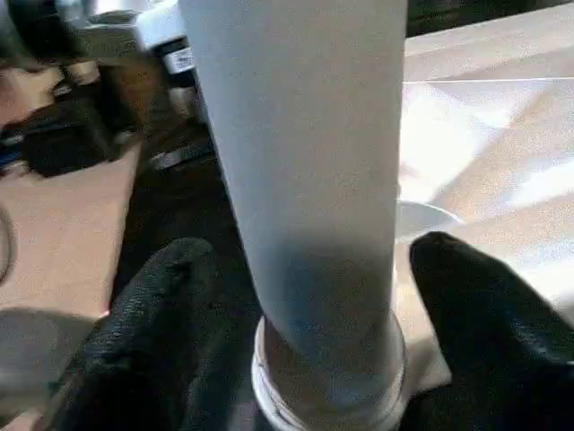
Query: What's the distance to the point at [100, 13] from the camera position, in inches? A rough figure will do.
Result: 9 inches.
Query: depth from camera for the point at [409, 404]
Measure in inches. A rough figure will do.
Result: 6 inches.
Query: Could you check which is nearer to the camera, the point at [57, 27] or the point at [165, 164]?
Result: The point at [57, 27].
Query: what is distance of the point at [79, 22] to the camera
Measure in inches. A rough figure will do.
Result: 9 inches.
